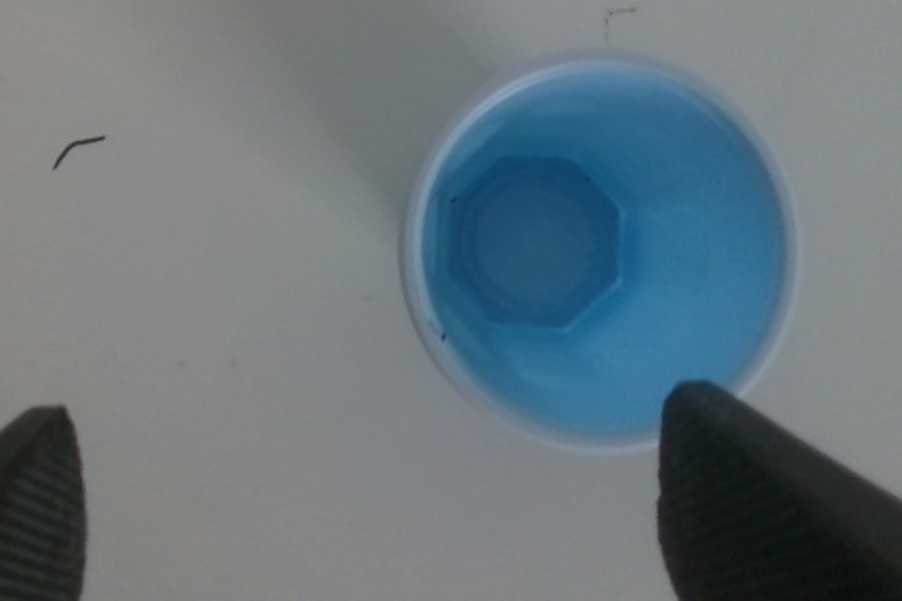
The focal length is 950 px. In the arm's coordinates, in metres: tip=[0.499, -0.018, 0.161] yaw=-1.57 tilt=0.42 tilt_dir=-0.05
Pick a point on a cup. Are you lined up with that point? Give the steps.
Cup: at (598, 249)
Spot straight below the gripper: (356, 368)
Error right in the picture ≈ 0.063 m
Error up in the picture ≈ 0.030 m
Picture right, in the arm's axes = (cos(yaw), sin(yaw)) = (cos(-1.57), sin(-1.57)) = (0.001, -1.000)
Picture up, in the arm's axes = (-sin(yaw), cos(yaw)) = (1.000, 0.001)
Move = error right * picture right + error up * picture up = 0.063 * (0.001, -1.000) + 0.030 * (1.000, 0.001) = (0.030, -0.063) m
Target = tip + move = (0.499, -0.018) + (0.030, -0.063) = (0.529, -0.081) m
Distance to move = sqrt(0.030^2 + (-0.063)^2) = 0.070 m
Lined up (within 0.02 m)? 0.070 >= 0.02, so no
